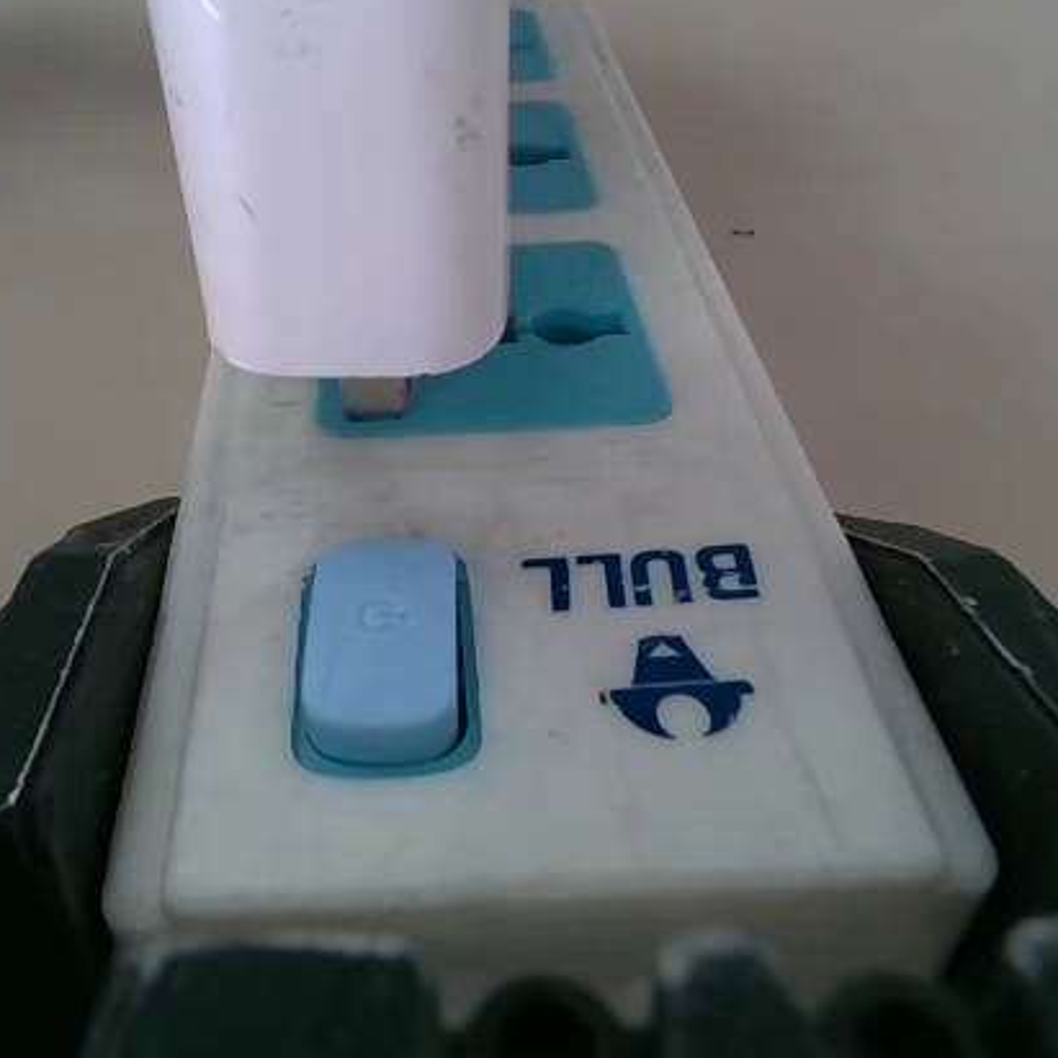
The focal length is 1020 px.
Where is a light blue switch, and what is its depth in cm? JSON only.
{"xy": [382, 608], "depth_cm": 7.3}
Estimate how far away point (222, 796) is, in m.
0.07
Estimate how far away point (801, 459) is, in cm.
8.9
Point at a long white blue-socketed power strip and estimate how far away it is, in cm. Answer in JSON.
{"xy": [634, 724], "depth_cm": 7.0}
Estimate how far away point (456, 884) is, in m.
0.06
